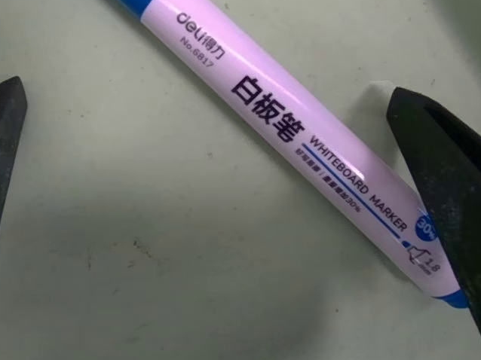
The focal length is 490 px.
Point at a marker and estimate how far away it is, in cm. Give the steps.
Position in the image: (241, 72)
Endpoints: (237, 112), (280, 67)
Size in pixels = √((280 − 237)² + (112 − 67)²) = 62 px
Real size ≈ 1.5 cm
Depth = focal length × real size / size in pixels = 490 × 1.5 / 62 = 11.9 cm
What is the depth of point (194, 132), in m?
0.13
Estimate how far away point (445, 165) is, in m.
0.10
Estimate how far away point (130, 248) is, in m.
0.13
